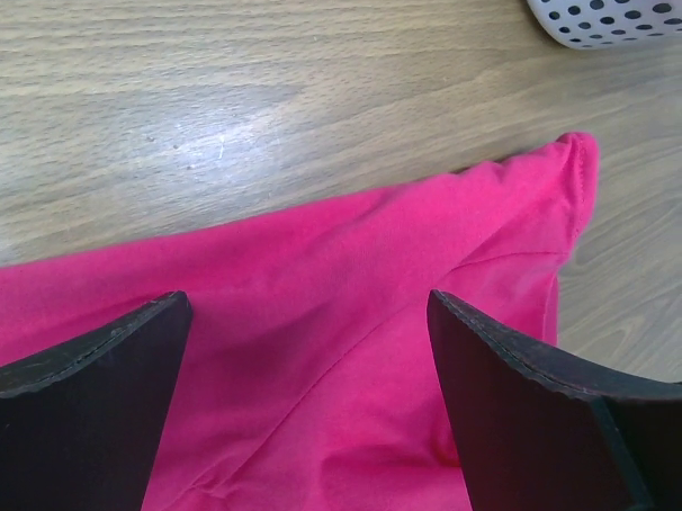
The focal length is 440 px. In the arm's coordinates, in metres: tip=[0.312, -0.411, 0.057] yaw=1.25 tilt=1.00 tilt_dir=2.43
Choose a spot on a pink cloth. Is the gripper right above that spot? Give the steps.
Pink cloth: pixel (307, 410)
Going straight down, the gripper lands at: (283, 295)
Gap right in the image: about 0.011 m
Gap up in the image: about -0.046 m
Image right, in the arm's axes = (cos(yaw), sin(yaw)) = (cos(1.25), sin(1.25)) = (0.315, 0.949)
Image up, in the arm's axes = (-sin(yaw), cos(yaw)) = (-0.949, 0.315)
Move = gap right * image right + gap up * image up = 0.011 * (0.315, 0.949) + (-0.046) * (-0.949, 0.315) = (0.047, -0.004) m
New position = tip + move = (0.312, -0.411) + (0.047, -0.004) = (0.359, -0.415) m
Distance to move = sqrt(0.047^2 + (-0.004)^2) = 0.047 m
Lined up (within 0.02 m)? 0.047 >= 0.02, so no
